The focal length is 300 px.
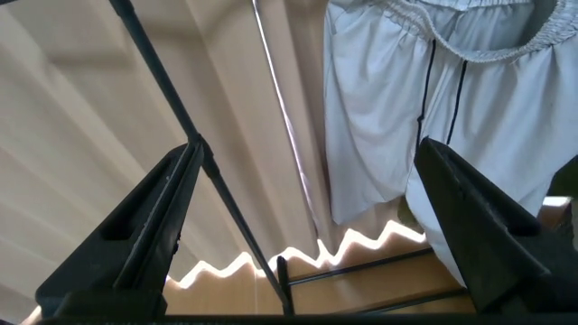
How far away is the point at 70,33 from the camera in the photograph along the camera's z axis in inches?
21.80

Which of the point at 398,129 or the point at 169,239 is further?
the point at 398,129

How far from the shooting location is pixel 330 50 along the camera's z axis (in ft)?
1.963

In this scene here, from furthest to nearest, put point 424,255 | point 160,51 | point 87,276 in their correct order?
1. point 424,255
2. point 160,51
3. point 87,276

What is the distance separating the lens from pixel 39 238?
1024mm

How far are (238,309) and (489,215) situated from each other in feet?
3.993

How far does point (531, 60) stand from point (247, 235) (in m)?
0.642

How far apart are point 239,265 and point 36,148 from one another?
84.4 cm

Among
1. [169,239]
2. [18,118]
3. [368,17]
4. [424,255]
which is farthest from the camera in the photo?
[424,255]

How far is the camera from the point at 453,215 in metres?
0.132

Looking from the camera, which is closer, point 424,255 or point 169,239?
point 169,239

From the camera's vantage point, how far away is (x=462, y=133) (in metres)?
0.510

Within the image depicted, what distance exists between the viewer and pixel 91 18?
555 millimetres

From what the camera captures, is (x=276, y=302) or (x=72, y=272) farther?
(x=276, y=302)

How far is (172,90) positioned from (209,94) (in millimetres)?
247

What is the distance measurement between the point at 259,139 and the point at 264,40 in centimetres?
30.0

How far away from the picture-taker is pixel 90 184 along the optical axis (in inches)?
33.97

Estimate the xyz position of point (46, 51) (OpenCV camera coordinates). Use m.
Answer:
(-0.443, -0.201, 0.555)

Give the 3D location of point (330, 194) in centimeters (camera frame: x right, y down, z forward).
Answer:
(14.5, 10.7, 94.1)

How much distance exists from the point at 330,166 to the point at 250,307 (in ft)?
2.255

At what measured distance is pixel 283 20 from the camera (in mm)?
540

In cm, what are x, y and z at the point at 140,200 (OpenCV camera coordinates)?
(-5.7, 1.6, 11.8)

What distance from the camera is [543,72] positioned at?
14.29 inches
